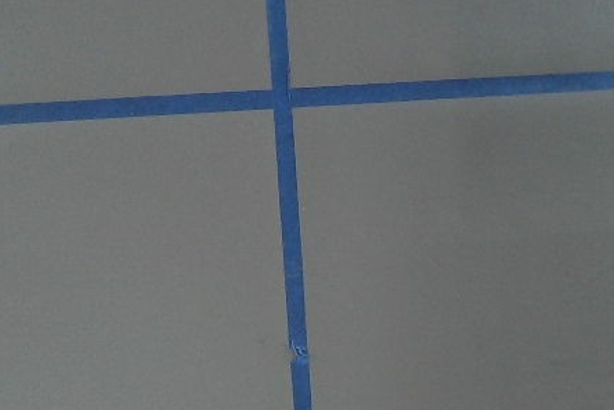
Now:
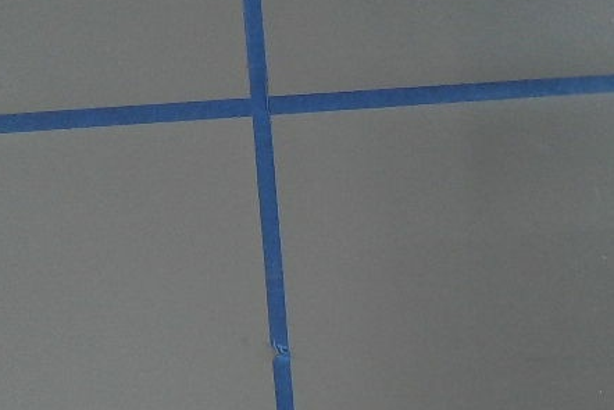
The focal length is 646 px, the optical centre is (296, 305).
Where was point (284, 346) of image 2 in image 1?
[302, 348]
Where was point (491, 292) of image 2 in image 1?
[516, 294]
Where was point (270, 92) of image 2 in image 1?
[292, 84]
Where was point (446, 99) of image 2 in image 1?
[475, 93]
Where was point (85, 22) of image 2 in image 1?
[100, 8]
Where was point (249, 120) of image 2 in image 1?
[270, 112]
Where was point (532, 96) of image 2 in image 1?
[564, 91]
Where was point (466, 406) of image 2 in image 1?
out of view
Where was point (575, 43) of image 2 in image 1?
[609, 37]
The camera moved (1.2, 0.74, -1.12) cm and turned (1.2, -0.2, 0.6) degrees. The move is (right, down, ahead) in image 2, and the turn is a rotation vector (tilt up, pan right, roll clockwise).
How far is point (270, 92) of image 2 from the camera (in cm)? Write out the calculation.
Match in image 1: (292, 84)
Lens distortion: small
Without the rotation = (292, 84) rotated by (-1.2, 0.2, -0.6) degrees = (292, 99)
Shift in x = 292 - 270 = 22 px
Pixels from centre = 292 - 296 = -4 px
Depth = (focal length * move right - pixels from centre * move ahead) / shift = (646 * 1.2 - (-4) * (-1.12)) / 22 = (775.2 - 4.48) / 22 = 770.72 / 22 = 35.0 cm
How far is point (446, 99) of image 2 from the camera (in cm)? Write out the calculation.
Match in image 1: (475, 93)
Lens distortion: small
Without the rotation = (475, 93) rotated by (-1.2, 0.2, -0.6) degrees = (474, 106)
Shift in x = 474 - 446 = 28 px
Pixels from centre = 474 - 296 = 178 px
Depth = (focal length * move right - pixels from centre * move ahead) / shift = (646 * 1.2 - 178 * (-1.12)) / 28 = (775.2 - (-199.36)) / 28 = 974.56 / 28 = 34.8 cm
